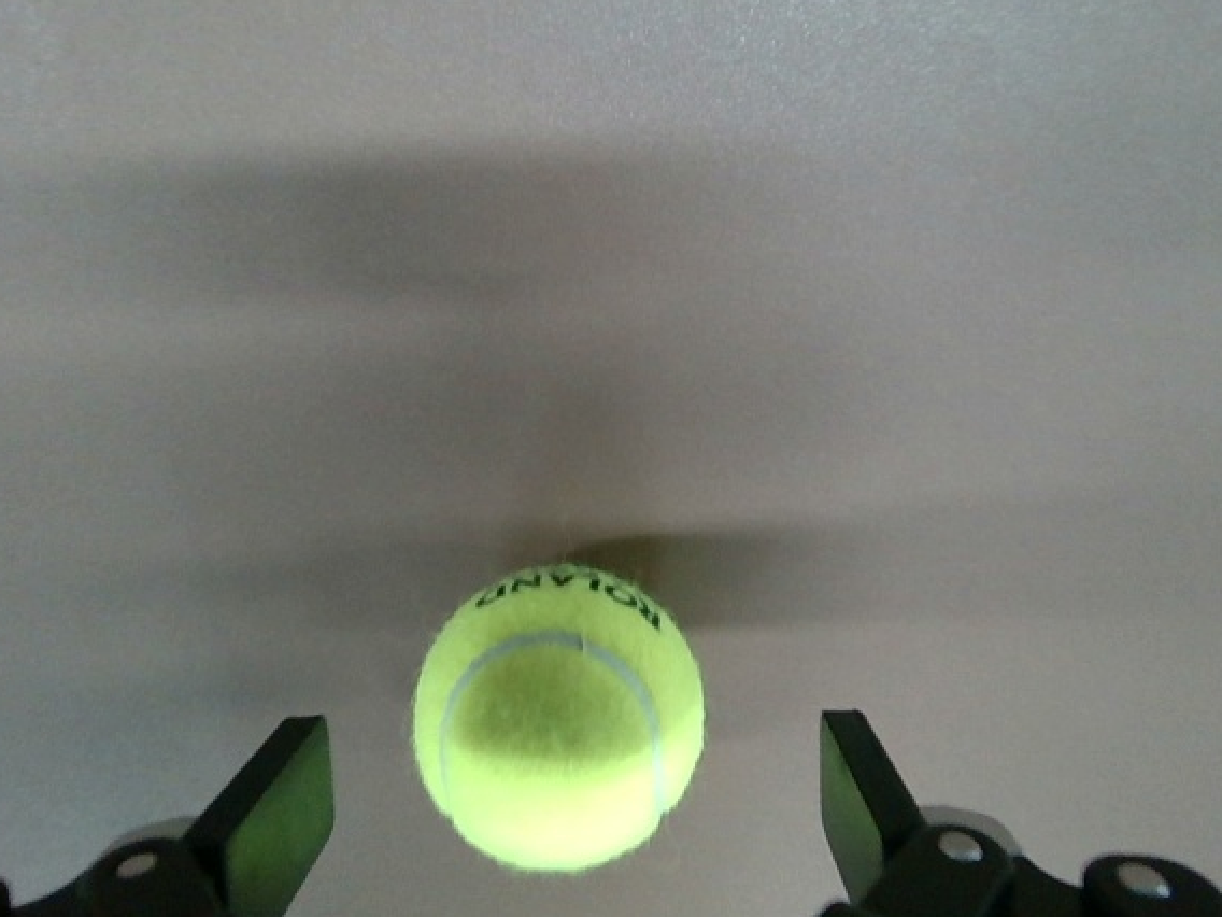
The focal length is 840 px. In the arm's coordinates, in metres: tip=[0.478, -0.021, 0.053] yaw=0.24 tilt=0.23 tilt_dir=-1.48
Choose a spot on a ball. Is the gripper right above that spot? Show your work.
Ball: pixel (558, 713)
Going straight down, the gripper lands at: (578, 713)
Gap right in the picture ≈ -0.004 m
Gap up in the picture ≈ 0.000 m
Picture right, in the arm's axes = (cos(yaw), sin(yaw)) = (cos(0.24), sin(0.24)) = (0.971, 0.238)
Picture up, in the arm's axes = (-sin(yaw), cos(yaw)) = (-0.238, 0.971)
Move = gap right × picture right + gap up × picture up = -0.004 × (0.971, 0.238) + 0.000 × (-0.238, 0.971) = (-0.004, -0.001) m
Target = tip + move = (0.478, -0.021) + (-0.004, -0.001) = (0.474, -0.022) m
Distance to move = √((-0.004)² + (-0.001)²) = 0.004 m
Lined up (within 0.02 m)? 0.004 < 0.02, so yes
